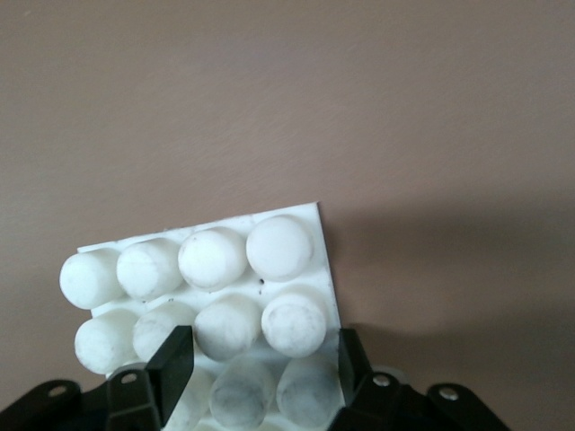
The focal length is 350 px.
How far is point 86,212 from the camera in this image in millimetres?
187

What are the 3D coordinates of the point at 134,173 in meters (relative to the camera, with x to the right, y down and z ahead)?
(-0.080, -0.022, 0.179)

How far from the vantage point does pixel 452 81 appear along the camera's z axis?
0.14 m

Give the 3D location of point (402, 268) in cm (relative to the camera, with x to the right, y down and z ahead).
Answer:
(4.9, 2.2, 15.1)

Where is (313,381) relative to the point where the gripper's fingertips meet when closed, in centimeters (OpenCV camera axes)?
(2.0, 0.7, -2.2)

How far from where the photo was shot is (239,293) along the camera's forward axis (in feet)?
0.52

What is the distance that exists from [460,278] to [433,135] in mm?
61

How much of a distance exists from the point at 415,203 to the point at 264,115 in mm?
78

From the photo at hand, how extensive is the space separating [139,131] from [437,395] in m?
0.17

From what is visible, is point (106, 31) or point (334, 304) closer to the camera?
point (334, 304)

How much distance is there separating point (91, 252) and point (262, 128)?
0.327 ft

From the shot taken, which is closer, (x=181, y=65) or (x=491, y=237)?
(x=491, y=237)

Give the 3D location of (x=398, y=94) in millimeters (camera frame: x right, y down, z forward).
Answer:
(46, -52, 147)

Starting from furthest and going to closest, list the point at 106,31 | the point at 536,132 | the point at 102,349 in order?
1. the point at 106,31
2. the point at 102,349
3. the point at 536,132

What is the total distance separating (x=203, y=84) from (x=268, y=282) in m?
0.10

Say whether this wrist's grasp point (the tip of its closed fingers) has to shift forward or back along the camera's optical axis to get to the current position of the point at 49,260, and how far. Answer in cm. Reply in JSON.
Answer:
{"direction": "forward", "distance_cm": 3.1}

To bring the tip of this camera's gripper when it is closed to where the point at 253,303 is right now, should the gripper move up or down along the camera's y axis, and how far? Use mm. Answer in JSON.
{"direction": "up", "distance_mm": 21}

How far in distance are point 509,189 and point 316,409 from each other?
0.12 metres

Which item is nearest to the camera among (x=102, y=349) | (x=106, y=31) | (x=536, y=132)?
(x=536, y=132)

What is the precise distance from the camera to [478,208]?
5.60 inches

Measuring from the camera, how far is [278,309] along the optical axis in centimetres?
14.1

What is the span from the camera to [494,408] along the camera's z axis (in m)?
0.15

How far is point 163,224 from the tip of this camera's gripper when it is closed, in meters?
0.08

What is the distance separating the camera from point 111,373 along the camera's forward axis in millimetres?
162

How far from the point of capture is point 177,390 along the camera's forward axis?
0.14 meters

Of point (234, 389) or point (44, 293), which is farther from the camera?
point (44, 293)

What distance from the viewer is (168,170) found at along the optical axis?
0.17m
